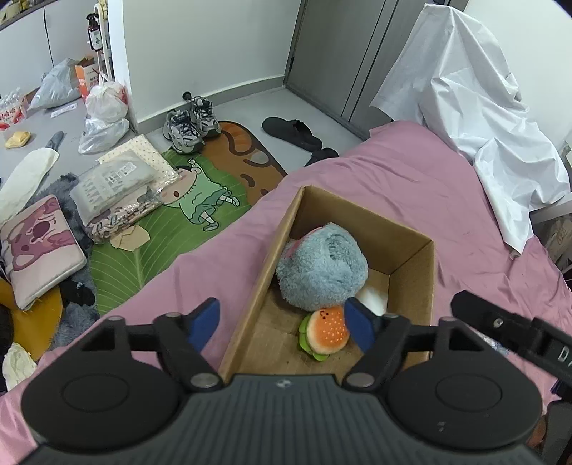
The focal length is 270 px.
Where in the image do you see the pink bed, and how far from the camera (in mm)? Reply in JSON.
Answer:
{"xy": [411, 179], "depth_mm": 438}

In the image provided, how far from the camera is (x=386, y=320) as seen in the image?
9.8 cm

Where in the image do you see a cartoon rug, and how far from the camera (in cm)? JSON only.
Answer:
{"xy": [179, 215], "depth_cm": 84.2}

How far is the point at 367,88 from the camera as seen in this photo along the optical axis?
42.91 inches

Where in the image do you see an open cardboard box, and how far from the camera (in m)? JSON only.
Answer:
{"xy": [413, 272], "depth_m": 0.265}

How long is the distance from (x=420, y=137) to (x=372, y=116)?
74.2cm

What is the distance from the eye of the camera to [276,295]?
0.290 m

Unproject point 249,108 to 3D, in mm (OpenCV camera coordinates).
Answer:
(-170, -666, 1244)

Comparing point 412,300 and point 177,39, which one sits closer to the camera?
point 412,300

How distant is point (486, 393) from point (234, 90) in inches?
57.68

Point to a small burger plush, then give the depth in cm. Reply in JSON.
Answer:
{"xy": [327, 331], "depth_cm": 24.9}

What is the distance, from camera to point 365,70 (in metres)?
1.036

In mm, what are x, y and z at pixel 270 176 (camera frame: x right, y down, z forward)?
(-46, -237, 1000)

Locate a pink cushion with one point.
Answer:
(39,250)

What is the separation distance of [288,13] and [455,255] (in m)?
1.377

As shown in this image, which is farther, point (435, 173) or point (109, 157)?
point (109, 157)

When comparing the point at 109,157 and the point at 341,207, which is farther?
the point at 109,157

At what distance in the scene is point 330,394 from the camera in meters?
0.055

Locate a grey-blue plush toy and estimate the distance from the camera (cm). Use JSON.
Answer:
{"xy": [324, 267], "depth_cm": 23.2}

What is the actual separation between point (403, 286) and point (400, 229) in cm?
6.7

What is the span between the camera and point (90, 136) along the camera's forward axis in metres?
0.856

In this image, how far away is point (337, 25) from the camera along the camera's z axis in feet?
3.196

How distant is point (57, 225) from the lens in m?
0.642
